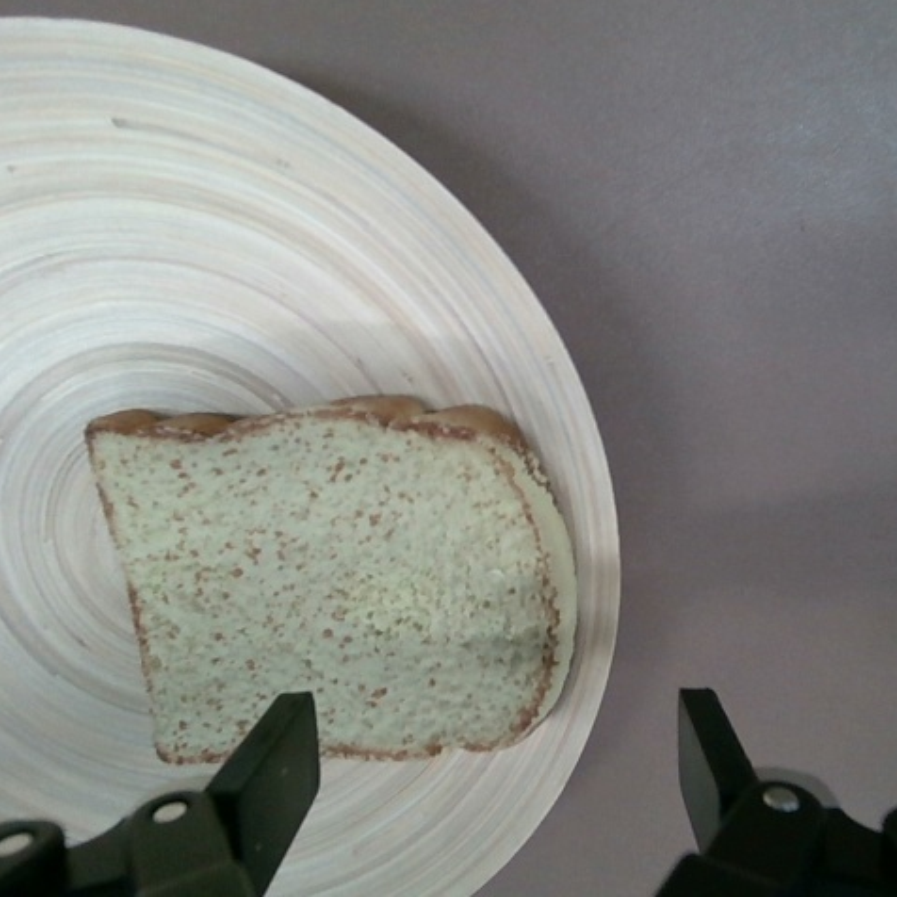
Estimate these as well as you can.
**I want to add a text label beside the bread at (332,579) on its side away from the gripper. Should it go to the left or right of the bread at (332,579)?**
left

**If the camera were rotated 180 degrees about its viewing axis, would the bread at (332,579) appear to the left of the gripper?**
no

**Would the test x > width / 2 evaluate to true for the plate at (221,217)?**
no

